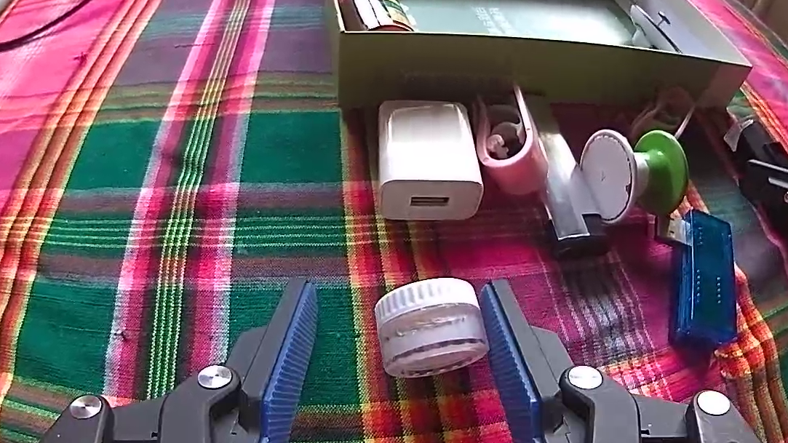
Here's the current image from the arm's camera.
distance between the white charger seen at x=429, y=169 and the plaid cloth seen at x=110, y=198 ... 116 mm
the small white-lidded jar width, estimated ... 26 mm
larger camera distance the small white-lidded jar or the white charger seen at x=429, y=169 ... the white charger
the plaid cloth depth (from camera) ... 142 mm
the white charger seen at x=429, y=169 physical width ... 32 mm
